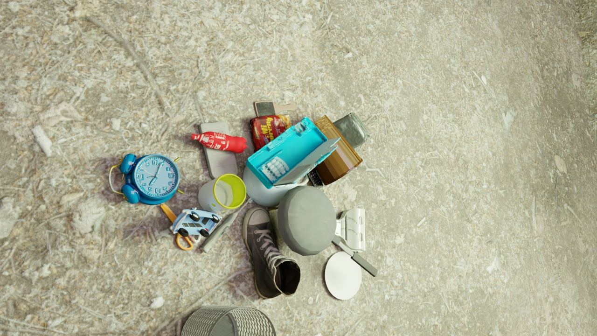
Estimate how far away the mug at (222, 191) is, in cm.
102.7
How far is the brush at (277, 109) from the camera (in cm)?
122.1
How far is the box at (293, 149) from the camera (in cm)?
108.2
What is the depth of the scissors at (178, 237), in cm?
100.5
